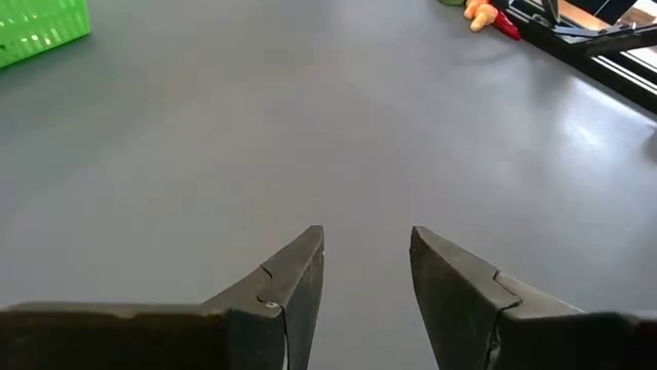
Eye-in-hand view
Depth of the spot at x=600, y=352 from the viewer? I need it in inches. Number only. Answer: 1.5
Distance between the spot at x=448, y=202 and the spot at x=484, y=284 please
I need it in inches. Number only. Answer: 8.5
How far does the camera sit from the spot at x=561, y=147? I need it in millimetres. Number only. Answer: 343
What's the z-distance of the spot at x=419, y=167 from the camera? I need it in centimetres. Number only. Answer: 28.9
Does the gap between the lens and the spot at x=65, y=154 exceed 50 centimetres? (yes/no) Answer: No
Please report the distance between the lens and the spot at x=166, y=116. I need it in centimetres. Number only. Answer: 26.1
